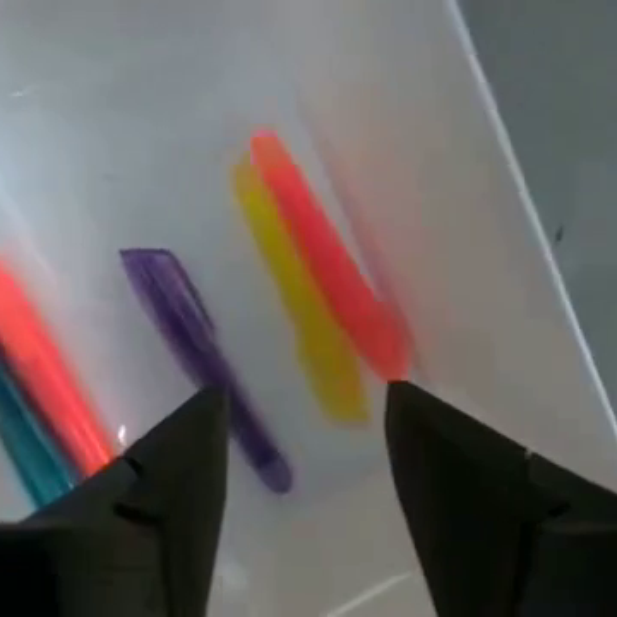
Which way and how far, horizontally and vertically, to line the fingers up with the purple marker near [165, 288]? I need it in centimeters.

Left: 3.9 cm / up: 0.3 cm.

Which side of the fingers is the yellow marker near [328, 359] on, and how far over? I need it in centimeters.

Right: 1.1 cm.

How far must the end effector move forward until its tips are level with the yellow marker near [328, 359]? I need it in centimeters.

6.4 cm.

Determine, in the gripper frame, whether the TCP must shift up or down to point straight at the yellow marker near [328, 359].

Down.

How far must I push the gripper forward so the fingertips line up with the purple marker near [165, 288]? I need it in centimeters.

6.4 cm.

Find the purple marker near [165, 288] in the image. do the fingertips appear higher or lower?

Lower.

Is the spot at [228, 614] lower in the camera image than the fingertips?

Yes.

